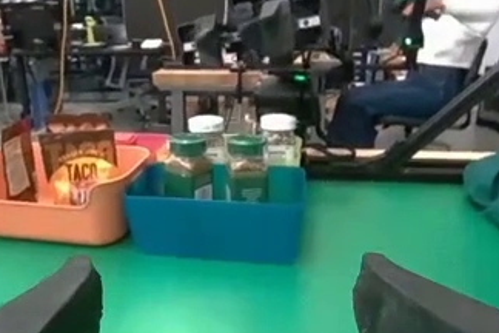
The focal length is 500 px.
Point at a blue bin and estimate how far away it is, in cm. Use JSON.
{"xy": [228, 230], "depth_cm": 51.6}
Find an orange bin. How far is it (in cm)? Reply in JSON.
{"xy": [88, 225], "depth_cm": 56.0}
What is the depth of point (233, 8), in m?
0.608
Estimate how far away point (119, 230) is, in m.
0.575
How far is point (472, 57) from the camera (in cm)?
226.4
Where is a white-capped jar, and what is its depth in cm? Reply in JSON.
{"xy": [279, 122], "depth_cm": 67.2}
